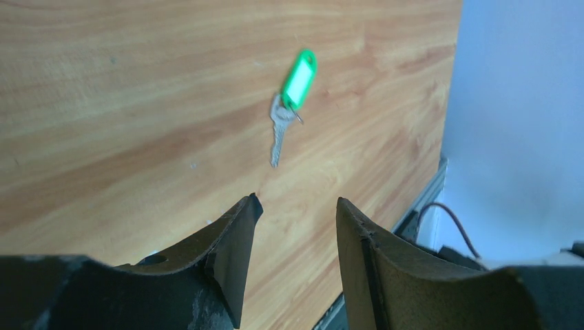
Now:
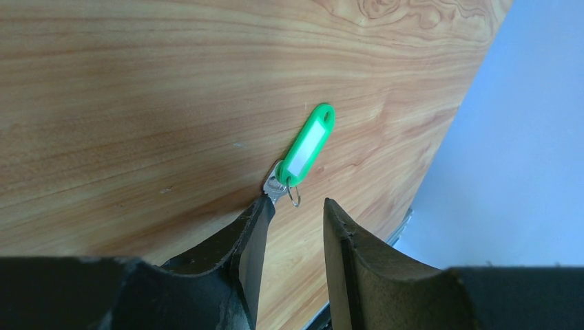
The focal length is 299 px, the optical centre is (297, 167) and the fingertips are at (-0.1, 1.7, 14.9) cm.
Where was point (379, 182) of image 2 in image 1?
[390, 116]
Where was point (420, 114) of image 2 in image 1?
[409, 50]
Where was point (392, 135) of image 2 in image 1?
[384, 68]
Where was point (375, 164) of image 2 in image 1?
[378, 96]
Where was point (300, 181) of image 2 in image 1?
[301, 107]
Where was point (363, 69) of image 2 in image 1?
[333, 9]
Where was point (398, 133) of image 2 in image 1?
[391, 67]
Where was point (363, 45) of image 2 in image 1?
out of view
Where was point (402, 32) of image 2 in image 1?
out of view
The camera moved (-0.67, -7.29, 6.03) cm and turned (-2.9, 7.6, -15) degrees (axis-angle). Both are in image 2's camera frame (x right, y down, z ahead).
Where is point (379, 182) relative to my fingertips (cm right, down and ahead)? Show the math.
Match in image 1: (390, 116)
Lens distortion: small
With the camera's turn undone = (390, 116) rotated by (2.9, -7.6, 15) degrees = (361, 123)
Shift in y = 123 − 182 = -59 px
Pixels from centre = 123 − 167 = -44 px
Depth = (focal length × move down − pixels from centre × move ahead) ÷ shift = (299 × (-7.29) − (-44) × 6.03) ÷ (-59) = (-2179.71 − (-265.32)) ÷ (-59) = -1914.39 ÷ (-59) = 32.4 cm
Right of the camera = (x − centre x) × depth ÷ focal length = (379 − 297) × 32.4 ÷ 299 = 8.9 cm
Down from the camera = (y − centre y) × depth ÷ focal length = (182 − 167) × 32.4 ÷ 299 = 1.6 cm
From the fingertips = (right, down, depth) − fingertips = (8.9, 1.6, 32.4) − (-0.1, 1.7, 14.9) = (9.0, -0.1, 17.5) cm
Between the fingers? no
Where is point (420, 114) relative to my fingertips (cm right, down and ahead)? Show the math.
Match in image 1: (409, 50)
Lens distortion: small
With the camera's turn undone = (409, 50) rotated by (2.9, -7.6, 15) degrees = (395, 65)
Shift in y = 65 − 114 = -49 px
Pixels from centre = 65 − 167 = -102 px
Depth = (focal length × move down − pixels from centre × move ahead) ÷ shift = (299 × (-7.29) − (-102) × 6.03) ÷ (-49) = (-2179.71 − (-615.06)) ÷ (-49) = -1564.65 ÷ (-49) = 31.9 cm
Right of the camera = (x − centre x) × depth ÷ focal length = (420 − 297) × 31.9 ÷ 299 = 13.1 cm
Down from the camera = (y − centre y) × depth ÷ focal length = (114 − 167) × 31.9 ÷ 299 = -5.7 cm
From the fingertips = (right, down, depth) − fingertips = (13.1, -5.7, 31.9) − (-0.1, 1.7, 14.9) = (13.2, -7.4, 17.0) cm
Between the fingers? no
